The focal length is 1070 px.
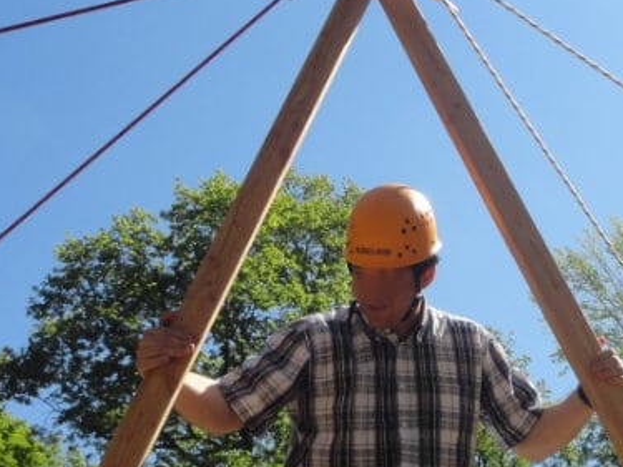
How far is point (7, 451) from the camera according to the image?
69.0 ft

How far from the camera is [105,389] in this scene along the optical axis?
20444 mm

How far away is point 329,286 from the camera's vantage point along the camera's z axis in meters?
21.2

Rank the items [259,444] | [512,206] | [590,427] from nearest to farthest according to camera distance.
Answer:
[512,206] → [259,444] → [590,427]

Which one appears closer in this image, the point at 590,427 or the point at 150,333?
the point at 150,333

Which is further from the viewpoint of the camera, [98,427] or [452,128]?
[98,427]

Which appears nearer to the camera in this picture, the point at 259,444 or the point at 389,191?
the point at 389,191

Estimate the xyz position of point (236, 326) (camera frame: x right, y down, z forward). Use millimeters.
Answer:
(-1405, 1770, 20400)

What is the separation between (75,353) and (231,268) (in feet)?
59.0

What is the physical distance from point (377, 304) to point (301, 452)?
0.55m

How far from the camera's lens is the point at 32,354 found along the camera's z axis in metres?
21.3

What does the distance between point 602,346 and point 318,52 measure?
1667 mm

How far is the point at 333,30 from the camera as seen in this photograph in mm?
4518

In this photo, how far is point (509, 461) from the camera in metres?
23.1

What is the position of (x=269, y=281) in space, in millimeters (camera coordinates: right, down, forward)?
(-781, 927, 20560)

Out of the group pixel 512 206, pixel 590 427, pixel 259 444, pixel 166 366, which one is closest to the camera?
pixel 166 366

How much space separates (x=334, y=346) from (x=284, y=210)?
18.6 meters

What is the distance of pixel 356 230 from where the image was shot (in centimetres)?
367

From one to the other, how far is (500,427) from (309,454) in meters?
0.76

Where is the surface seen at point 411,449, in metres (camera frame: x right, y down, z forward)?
(0.32, 0.69, 3.41)

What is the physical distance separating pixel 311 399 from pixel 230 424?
296 millimetres

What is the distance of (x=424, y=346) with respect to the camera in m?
3.63

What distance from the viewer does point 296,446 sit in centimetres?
358
